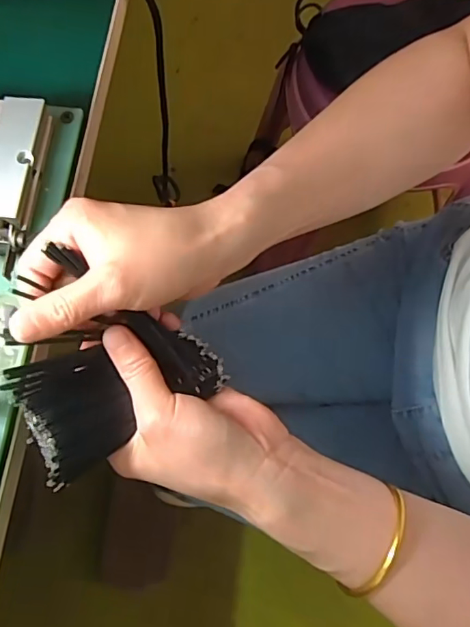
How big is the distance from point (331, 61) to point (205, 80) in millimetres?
602

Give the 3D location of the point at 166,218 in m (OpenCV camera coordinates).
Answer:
(-0.035, -0.046, 0.242)

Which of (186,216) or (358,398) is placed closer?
(186,216)

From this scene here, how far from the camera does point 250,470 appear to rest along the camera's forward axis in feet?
0.80

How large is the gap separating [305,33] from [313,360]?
1.407ft

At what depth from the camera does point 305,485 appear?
0.25 m

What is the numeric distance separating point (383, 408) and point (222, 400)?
31.9cm

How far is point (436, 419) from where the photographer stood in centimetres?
40.4

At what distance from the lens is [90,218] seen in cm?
23.8

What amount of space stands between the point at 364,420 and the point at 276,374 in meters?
0.10

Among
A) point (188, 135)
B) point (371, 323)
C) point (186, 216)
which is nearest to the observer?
point (186, 216)

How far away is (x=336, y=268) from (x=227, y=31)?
1032 mm

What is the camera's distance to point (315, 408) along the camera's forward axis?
54.9 cm

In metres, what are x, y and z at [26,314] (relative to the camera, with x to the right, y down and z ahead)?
(-0.095, 0.000, 0.219)

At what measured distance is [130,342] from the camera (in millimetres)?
251

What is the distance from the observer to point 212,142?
45.31 inches

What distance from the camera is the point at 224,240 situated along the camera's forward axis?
250 millimetres

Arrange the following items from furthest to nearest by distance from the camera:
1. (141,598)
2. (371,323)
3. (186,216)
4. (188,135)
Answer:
(188,135), (141,598), (371,323), (186,216)

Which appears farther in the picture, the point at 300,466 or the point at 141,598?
the point at 141,598

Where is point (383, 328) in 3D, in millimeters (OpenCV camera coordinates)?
(137, 14, 517)

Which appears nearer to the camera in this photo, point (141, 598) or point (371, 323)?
point (371, 323)

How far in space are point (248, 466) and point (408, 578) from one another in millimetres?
89

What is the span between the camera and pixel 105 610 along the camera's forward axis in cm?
85.3
